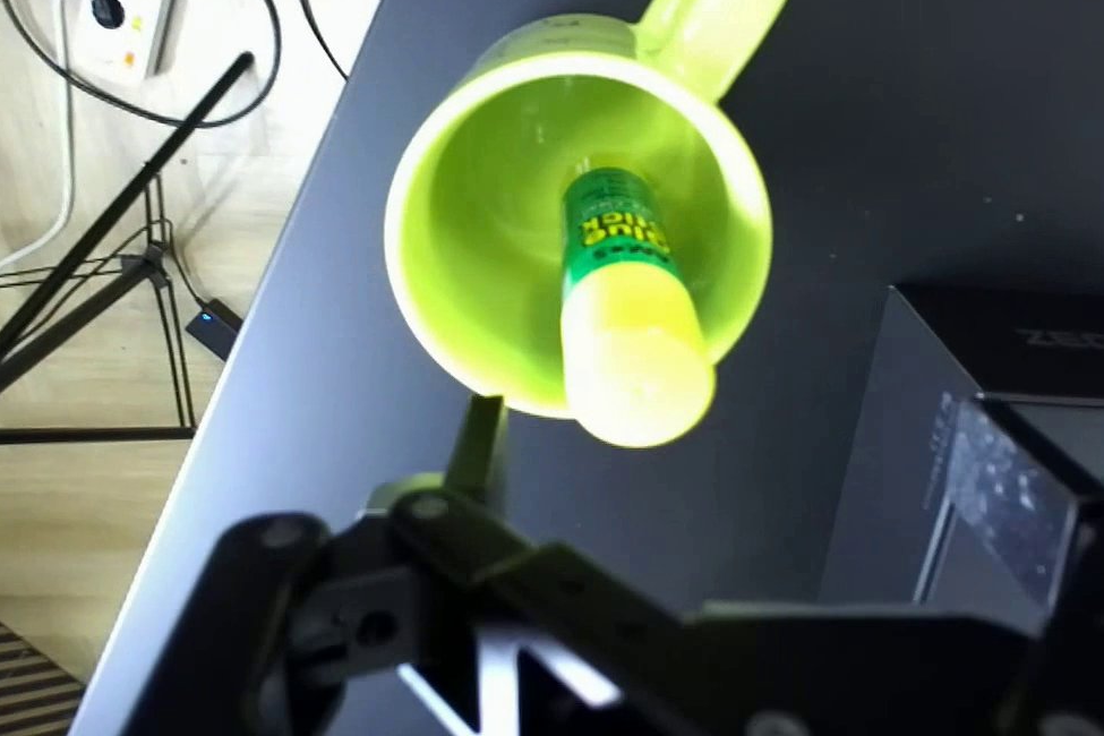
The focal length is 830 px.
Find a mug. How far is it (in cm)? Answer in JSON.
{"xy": [588, 94], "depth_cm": 25.1}
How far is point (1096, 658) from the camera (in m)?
0.079
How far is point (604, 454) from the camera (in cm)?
32.2
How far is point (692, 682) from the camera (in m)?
0.075
